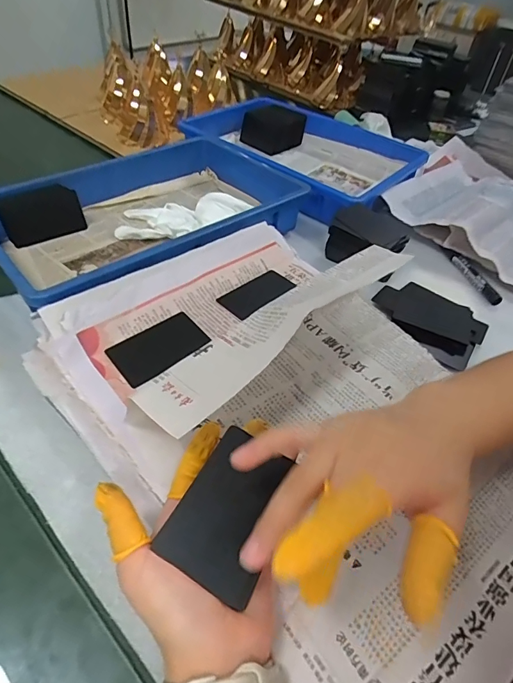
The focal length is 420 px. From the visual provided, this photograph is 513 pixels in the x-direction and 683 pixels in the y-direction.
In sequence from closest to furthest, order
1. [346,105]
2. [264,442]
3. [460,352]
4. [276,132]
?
[264,442] < [460,352] < [276,132] < [346,105]

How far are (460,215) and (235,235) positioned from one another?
12.70 inches

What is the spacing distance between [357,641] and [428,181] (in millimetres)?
639

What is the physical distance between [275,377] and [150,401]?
5.06 inches

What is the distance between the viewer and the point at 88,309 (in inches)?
15.07

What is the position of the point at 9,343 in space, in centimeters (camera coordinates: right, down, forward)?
(-24.3, 0.2, 41.1)

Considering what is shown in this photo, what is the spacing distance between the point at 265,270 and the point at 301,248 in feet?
0.426

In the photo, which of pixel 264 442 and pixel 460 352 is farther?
pixel 460 352

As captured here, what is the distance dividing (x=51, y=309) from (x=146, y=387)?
0.151 m

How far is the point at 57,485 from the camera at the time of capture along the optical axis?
0.334 m

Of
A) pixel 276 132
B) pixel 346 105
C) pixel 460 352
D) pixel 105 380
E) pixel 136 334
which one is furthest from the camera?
pixel 346 105

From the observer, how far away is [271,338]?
30.6 cm

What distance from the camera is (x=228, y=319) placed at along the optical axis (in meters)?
0.415

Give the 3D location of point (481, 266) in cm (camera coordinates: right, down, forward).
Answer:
(29.4, -9.8, 54.7)

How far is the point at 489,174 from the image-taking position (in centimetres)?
73.1

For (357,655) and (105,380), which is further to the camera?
(105,380)

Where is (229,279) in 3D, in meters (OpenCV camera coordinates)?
(-0.029, -0.068, 0.449)

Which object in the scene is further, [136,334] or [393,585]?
[136,334]

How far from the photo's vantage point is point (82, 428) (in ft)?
1.131

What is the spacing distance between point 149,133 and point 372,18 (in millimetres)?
616

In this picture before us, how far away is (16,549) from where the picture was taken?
0.989 ft

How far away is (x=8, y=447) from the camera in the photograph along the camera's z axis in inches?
13.73

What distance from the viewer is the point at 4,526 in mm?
310
